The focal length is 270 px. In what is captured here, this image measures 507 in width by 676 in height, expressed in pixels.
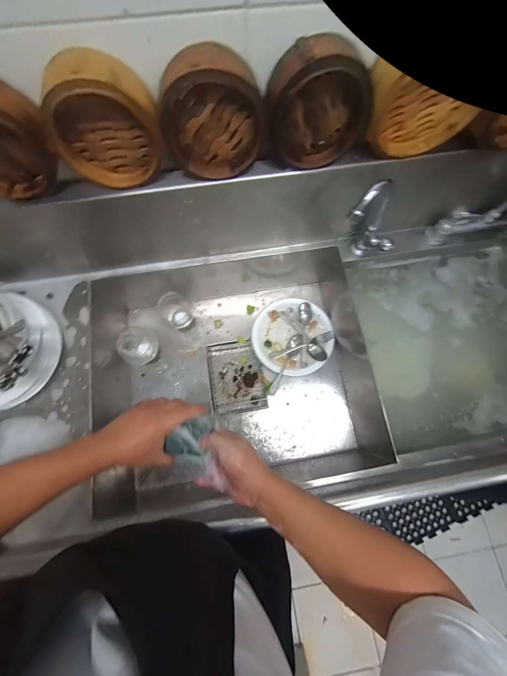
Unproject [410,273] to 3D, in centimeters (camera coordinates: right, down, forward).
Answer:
(41.0, -16.8, 71.2)

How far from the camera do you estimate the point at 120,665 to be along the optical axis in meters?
0.172

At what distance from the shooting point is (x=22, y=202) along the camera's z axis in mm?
440

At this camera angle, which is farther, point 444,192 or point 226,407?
point 226,407

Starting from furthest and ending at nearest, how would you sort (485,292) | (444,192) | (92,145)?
(485,292)
(444,192)
(92,145)

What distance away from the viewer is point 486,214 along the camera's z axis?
0.635 metres

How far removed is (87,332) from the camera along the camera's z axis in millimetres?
614

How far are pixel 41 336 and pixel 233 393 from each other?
50.0cm

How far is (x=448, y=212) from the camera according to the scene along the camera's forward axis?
2.134 ft

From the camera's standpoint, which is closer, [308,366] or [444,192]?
[444,192]

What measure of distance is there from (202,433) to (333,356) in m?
0.476

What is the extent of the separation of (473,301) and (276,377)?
1.818 feet

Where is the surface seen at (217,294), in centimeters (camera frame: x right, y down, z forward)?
(-11.6, -13.8, 87.2)

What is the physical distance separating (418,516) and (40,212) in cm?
177.8

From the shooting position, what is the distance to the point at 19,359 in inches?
17.49

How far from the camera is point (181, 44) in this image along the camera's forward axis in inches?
13.39

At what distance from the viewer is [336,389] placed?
0.781m

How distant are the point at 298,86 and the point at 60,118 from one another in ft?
0.991

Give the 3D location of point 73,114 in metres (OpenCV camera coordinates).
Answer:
(-0.227, -0.283, 0.344)

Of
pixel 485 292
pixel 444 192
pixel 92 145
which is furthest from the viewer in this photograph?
pixel 485 292

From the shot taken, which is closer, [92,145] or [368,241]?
[92,145]

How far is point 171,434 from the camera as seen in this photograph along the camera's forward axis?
43.7 centimetres

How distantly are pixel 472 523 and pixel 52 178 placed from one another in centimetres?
189.1
